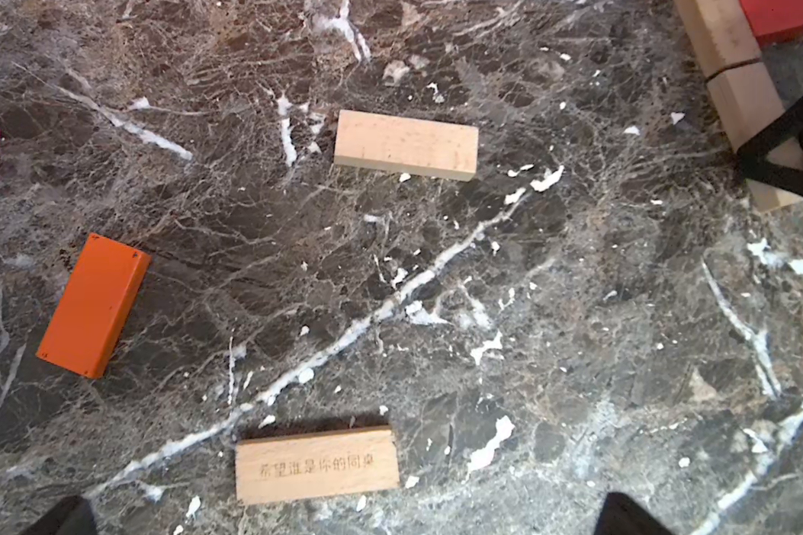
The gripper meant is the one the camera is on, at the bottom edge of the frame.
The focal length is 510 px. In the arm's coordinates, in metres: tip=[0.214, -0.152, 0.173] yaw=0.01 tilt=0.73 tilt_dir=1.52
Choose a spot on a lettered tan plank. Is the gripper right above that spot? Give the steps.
Lettered tan plank: at (315, 465)
Where the gripper would land: (325, 434)
Offset right in the picture ≈ -0.005 m
Offset up in the picture ≈ -0.012 m
Picture right, in the arm's axes = (cos(yaw), sin(yaw)) = (cos(0.01), sin(0.01)) = (1.000, 0.010)
Picture up, in the arm's axes = (-sin(yaw), cos(yaw)) = (-0.010, 1.000)
Move = offset right · picture right + offset up · picture up = -0.005 · (1.000, 0.010) + (-0.012) · (-0.010, 1.000) = (-0.005, -0.012) m
New position = tip + move = (0.214, -0.152) + (-0.005, -0.012) = (0.209, -0.164) m
Length of the move = √((-0.005)² + (-0.012)²) = 0.013 m
Lined up (within 0.02 m)? 0.013 < 0.02, so yes
